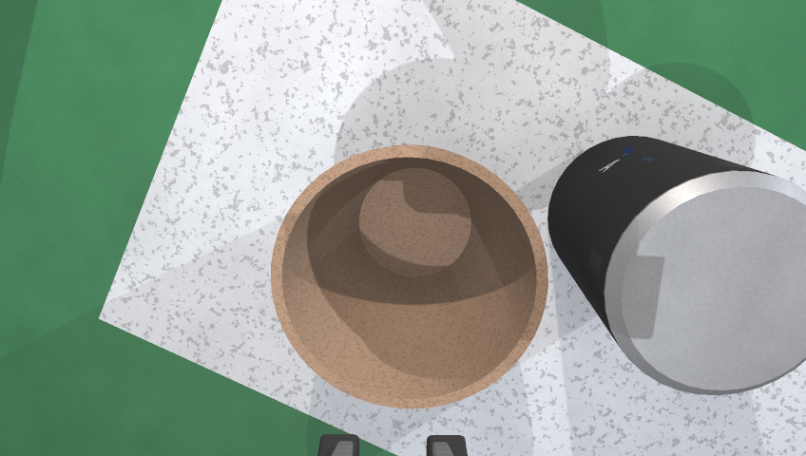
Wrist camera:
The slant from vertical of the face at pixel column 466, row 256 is 15 degrees.
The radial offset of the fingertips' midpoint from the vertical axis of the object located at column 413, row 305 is 2.1 cm.
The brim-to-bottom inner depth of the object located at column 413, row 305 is 8.6 cm.
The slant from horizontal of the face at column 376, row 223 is 0 degrees.
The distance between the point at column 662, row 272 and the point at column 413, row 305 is 11.9 cm.
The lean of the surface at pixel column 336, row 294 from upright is 12 degrees.
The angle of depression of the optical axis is 76 degrees.
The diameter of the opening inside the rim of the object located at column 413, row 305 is 8.7 cm.
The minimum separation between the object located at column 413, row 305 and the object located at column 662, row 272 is 1.5 cm.
